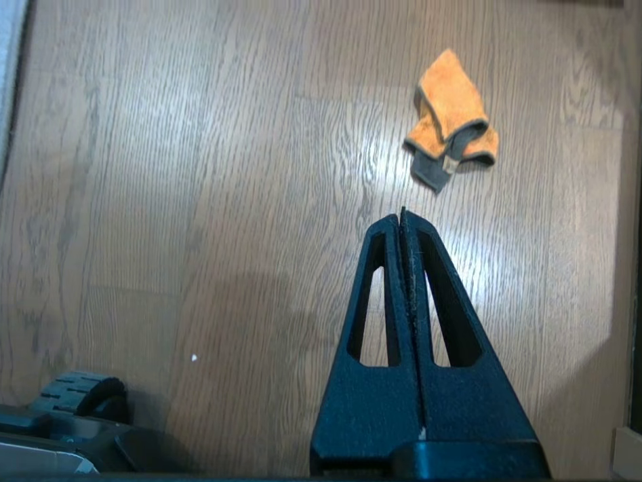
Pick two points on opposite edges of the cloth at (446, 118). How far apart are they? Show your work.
Real size ≈ 11.4 cm
Opposite edges: (405, 140), (481, 101)
Size in pixels = √((481 - 405)² + (140 - 101)²) = 85 px
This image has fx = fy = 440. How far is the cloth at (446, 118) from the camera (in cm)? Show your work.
Depth = focal length · real size / size in pixels = 440 · 11.4 / 85 = 59.0 cm
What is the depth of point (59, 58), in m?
0.62
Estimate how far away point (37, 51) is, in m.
0.62
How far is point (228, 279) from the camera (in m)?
0.60
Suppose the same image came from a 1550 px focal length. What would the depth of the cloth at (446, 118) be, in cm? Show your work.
Depth = focal length · real size / size in pixels = 1550 · 11.4 / 85 = 207.9 cm
